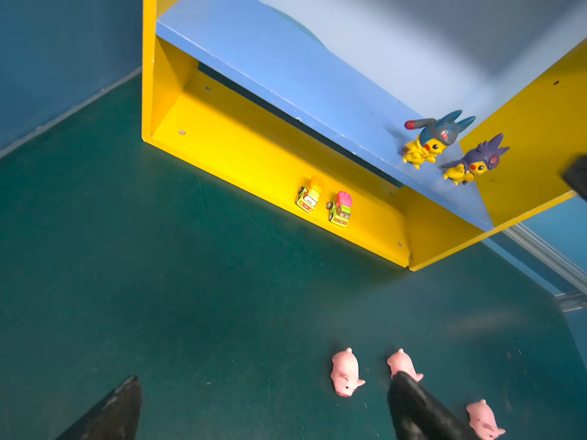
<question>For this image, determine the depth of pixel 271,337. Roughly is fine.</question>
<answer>28 centimeters</answer>
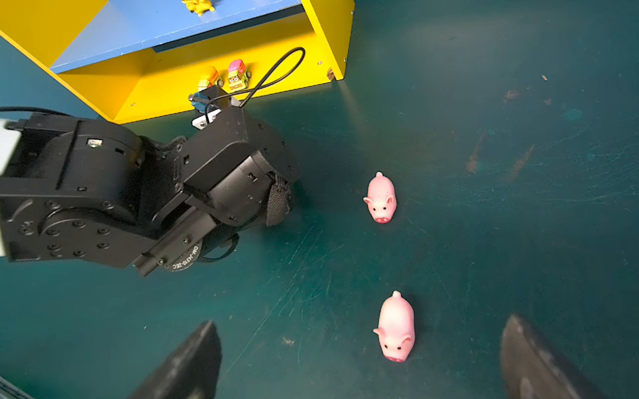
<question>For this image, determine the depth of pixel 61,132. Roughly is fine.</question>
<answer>22 centimeters</answer>
